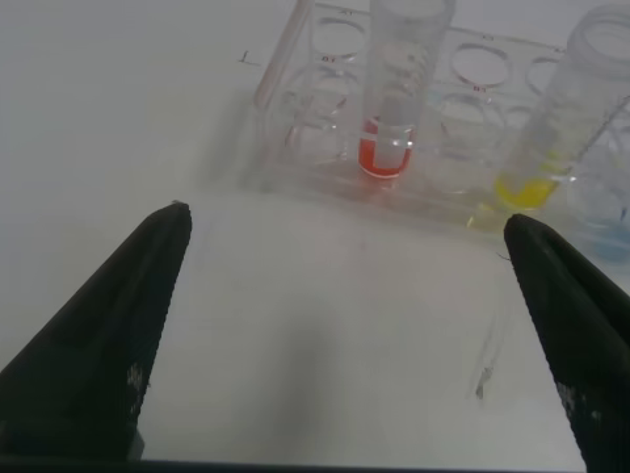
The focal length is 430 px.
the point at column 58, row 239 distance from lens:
24.5 centimetres.
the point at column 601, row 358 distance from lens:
8.0 centimetres.
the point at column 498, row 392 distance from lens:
20.5 centimetres.
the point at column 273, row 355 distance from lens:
21.5 centimetres.
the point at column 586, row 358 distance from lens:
8.5 centimetres.
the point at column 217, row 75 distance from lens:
29.9 centimetres.
